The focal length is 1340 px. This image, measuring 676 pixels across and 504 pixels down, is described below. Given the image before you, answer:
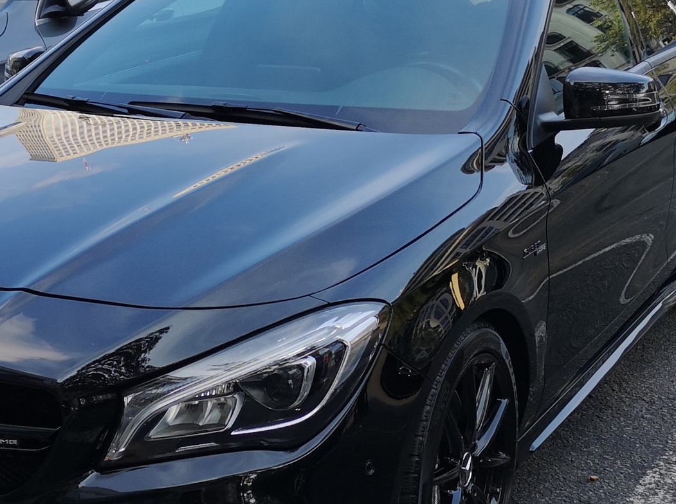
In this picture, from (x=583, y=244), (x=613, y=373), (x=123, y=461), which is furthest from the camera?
(x=613, y=373)

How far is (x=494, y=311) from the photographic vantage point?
10.1 feet

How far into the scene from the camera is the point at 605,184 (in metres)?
3.88

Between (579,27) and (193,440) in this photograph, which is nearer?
(193,440)

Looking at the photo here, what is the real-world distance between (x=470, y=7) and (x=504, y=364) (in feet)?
3.66

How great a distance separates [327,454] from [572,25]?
194 cm

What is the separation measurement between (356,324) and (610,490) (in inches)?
64.4

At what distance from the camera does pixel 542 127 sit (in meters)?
3.52

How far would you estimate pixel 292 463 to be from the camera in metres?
2.43

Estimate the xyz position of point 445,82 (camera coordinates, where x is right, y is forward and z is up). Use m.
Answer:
(0.28, 3.54, 0.44)

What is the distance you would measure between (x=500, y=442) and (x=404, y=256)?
687 millimetres

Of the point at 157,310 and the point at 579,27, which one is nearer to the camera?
the point at 157,310

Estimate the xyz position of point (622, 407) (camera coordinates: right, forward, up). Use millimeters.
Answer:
(950, 4602, -526)

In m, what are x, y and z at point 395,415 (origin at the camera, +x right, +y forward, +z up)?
(0.11, 2.62, -0.32)

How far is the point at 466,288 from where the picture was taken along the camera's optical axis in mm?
2923

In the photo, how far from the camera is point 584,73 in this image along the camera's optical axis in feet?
11.6

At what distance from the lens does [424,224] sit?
9.52ft

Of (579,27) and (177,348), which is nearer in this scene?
(177,348)

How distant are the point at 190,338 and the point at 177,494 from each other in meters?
0.29

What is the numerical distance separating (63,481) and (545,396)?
1575 mm

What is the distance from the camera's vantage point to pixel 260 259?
8.67ft

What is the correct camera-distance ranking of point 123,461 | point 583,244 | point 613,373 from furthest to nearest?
1. point 613,373
2. point 583,244
3. point 123,461

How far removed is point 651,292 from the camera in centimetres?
459
